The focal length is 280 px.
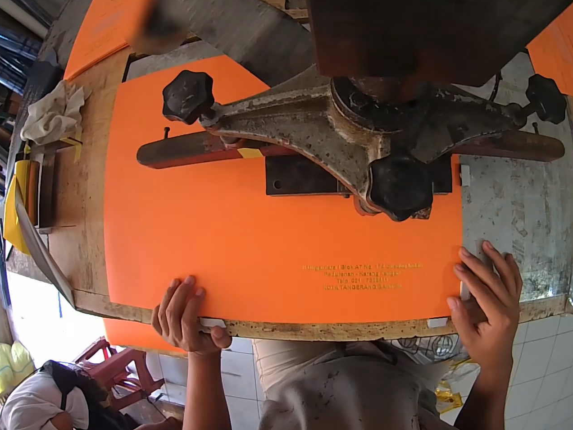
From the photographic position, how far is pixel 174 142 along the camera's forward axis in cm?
26.5

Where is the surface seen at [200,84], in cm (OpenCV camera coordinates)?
(-5.2, -7.7, 14.6)

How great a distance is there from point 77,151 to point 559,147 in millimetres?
722

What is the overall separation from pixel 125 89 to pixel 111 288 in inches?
12.61

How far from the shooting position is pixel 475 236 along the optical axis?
0.933 feet

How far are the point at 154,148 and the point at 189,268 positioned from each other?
158mm

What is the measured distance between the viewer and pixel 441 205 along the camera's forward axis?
0.291 meters

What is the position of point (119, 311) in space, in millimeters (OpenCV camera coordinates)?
(-274, 148, 369)

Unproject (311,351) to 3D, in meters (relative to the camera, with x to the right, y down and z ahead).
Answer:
(0.047, 0.286, 0.534)

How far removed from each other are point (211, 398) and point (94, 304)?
0.257 metres

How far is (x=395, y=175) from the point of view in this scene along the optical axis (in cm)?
12.4

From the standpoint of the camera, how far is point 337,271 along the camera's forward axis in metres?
0.311

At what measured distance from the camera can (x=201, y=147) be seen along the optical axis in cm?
25.8

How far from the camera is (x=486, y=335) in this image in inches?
9.45

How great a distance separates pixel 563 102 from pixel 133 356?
5.223ft

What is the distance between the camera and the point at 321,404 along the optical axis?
29.8cm

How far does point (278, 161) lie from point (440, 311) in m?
0.263

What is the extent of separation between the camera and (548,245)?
26.0 centimetres
